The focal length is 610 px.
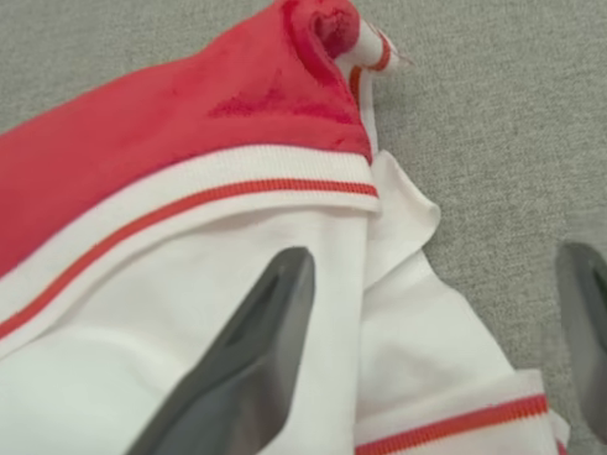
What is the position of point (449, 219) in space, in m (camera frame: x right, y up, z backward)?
(0.040, 0.002, -0.165)

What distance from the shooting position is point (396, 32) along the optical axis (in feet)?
0.701

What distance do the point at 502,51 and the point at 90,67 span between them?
155mm

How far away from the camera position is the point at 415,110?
0.624 ft

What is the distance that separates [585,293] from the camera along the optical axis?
0.088 meters

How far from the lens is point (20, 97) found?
0.250m

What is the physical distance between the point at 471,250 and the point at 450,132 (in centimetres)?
4.2

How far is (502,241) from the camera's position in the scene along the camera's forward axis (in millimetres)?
157

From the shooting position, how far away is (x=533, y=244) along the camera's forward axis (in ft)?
0.504

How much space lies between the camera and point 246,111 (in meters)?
0.158

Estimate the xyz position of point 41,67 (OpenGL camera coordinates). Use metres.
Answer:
(-0.101, 0.063, -0.259)

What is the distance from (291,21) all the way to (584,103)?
0.090 m

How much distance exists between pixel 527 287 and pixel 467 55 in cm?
8.9

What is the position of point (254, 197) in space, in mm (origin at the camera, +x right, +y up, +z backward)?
(-11, 7, -146)

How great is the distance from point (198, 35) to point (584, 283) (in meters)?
0.193

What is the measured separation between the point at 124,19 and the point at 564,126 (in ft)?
0.605

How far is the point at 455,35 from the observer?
205 millimetres

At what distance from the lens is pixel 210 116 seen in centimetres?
15.9
